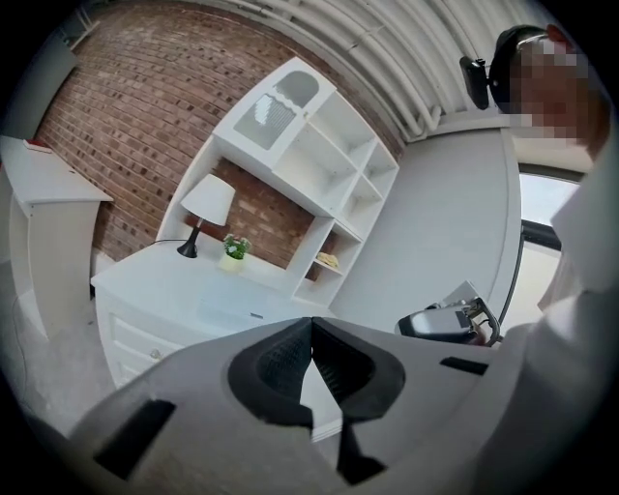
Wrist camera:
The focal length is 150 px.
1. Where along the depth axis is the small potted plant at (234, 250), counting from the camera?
It's 24.5 in away.
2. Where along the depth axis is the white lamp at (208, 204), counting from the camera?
It's 19.6 in away.
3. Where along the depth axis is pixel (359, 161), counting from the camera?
It's 32.1 in away.
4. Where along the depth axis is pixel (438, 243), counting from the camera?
It's 31.5 in away.
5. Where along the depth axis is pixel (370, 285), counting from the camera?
It's 42.8 in away.
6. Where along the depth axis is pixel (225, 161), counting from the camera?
It's 28.7 in away.
